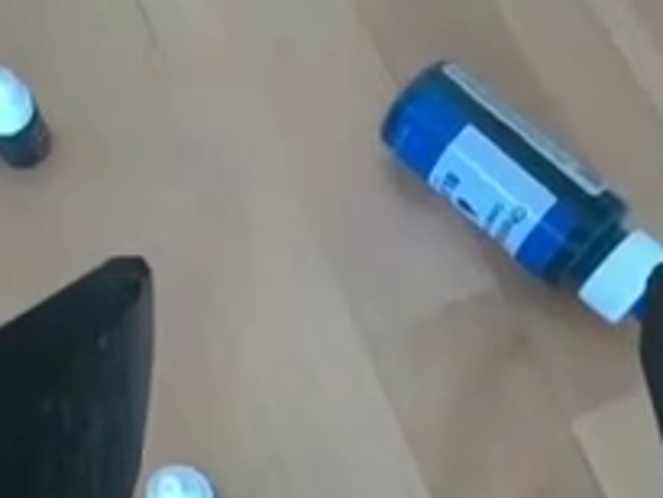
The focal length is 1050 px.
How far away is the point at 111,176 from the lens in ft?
1.170

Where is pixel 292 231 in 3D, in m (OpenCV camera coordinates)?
(-0.013, -0.006, 0.349)

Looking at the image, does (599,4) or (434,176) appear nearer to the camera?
(434,176)

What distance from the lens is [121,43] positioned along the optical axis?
0.379 metres

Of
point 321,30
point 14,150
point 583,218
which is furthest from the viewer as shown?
point 321,30

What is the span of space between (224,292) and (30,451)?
10.38 inches

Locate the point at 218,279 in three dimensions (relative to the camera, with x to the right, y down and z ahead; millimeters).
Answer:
(-37, 9, 342)

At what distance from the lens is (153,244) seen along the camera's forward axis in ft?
1.138

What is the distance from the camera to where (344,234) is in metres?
0.349

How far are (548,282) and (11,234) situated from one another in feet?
0.572

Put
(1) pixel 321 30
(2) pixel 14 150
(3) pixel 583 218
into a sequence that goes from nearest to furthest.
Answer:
(3) pixel 583 218 < (2) pixel 14 150 < (1) pixel 321 30

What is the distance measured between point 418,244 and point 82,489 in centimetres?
26.5

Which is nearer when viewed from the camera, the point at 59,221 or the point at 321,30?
the point at 59,221

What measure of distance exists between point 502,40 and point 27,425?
326 mm

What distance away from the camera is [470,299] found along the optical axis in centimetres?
34.0

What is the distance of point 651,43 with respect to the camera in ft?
1.242

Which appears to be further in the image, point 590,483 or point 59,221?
point 59,221

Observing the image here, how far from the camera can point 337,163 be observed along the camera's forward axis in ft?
1.178

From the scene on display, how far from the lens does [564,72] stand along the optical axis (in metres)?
0.373

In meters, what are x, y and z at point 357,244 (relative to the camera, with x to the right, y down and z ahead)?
(0.008, -0.002, 0.347)

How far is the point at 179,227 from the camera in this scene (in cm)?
35.0

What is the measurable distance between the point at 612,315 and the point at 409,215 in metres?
0.073

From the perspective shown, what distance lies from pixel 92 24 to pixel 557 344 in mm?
200
